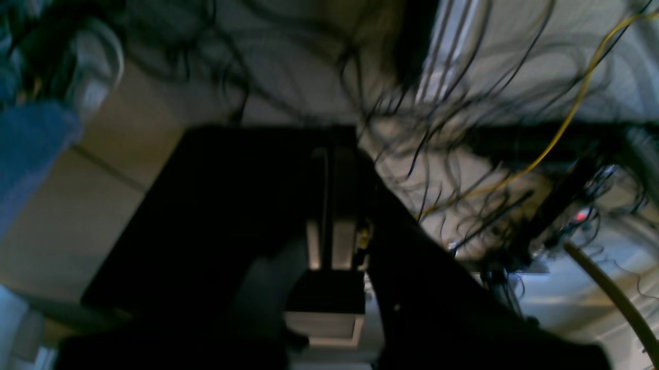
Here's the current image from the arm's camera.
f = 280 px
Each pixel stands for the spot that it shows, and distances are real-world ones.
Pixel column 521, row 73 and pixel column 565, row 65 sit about six centimetres from each other.
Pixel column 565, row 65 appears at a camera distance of forty-two centimetres.
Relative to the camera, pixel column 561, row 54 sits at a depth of forty-one centimetres.
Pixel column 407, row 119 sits forty-nine centimetres from the camera.
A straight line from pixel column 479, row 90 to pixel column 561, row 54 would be twelve centimetres long.
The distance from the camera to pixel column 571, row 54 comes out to forty-one centimetres.
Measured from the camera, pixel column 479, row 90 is forty-five centimetres away.
